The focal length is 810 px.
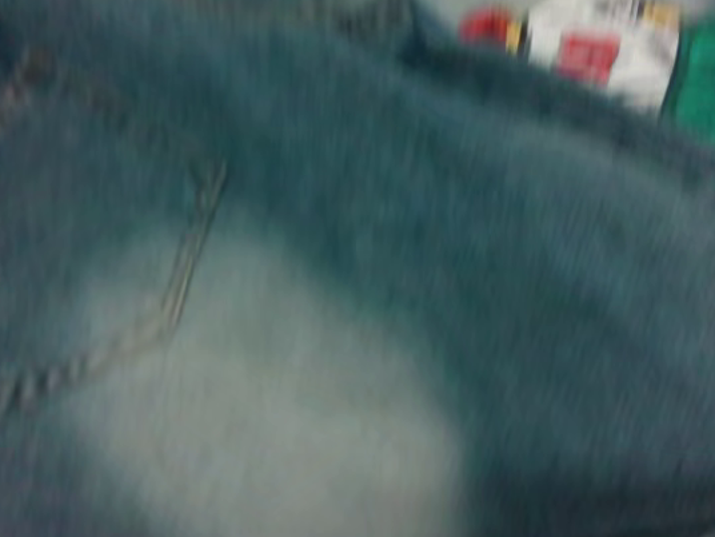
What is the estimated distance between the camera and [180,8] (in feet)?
0.961

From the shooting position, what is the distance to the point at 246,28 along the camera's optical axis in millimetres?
283

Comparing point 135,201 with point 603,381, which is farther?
point 135,201

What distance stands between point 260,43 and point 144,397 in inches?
4.98

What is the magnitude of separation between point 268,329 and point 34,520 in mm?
94

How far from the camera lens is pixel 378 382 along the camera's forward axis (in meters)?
0.256

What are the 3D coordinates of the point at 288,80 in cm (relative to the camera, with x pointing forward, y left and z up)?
(27.9, 2.4, 6.5)

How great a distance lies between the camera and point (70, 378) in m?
0.274

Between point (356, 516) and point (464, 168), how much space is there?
0.113 metres

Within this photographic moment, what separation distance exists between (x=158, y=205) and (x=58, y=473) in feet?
0.321

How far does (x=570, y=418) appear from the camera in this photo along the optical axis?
0.241 meters

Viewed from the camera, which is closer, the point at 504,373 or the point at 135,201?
the point at 504,373

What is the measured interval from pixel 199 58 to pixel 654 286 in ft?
0.571

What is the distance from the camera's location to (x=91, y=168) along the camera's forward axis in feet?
1.004

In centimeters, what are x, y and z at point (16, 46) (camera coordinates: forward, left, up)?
(32.2, 13.5, 8.8)

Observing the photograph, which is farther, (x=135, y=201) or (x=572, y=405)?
(x=135, y=201)

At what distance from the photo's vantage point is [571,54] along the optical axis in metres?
0.297

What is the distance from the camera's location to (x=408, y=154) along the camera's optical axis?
0.876 ft

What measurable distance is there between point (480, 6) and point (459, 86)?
0.051 m

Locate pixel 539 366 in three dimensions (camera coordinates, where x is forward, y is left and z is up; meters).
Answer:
(0.248, -0.056, -0.030)

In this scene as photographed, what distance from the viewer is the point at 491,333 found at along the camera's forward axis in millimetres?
254
